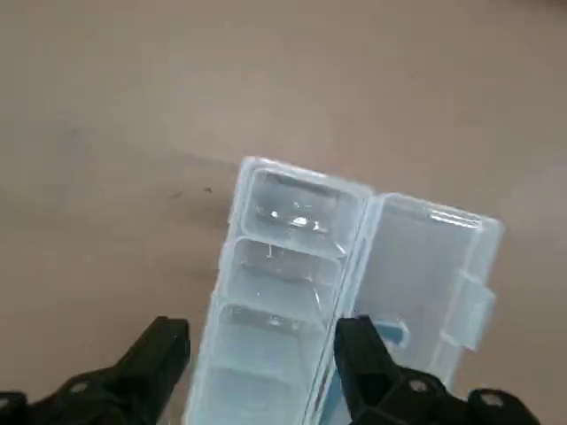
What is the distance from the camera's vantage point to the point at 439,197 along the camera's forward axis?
37.0 cm

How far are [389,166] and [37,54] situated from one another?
0.380m

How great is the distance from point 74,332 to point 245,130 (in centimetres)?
29.3

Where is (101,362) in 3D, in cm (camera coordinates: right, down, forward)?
(-20.9, 16.6, 38.3)

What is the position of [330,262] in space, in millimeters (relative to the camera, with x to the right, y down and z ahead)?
(43, 46, 341)

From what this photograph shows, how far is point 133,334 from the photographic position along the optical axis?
1.250 ft

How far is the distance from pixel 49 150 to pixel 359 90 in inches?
13.03

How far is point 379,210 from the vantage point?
0.906 ft

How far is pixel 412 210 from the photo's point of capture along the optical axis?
1.190 ft

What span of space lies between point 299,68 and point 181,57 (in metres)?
0.121

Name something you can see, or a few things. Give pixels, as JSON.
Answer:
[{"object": "transparent box", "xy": [292, 293]}]

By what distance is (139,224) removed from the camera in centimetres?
36.7

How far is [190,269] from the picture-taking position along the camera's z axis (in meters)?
0.374

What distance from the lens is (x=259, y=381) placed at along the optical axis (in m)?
0.318

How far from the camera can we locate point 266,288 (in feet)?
1.113
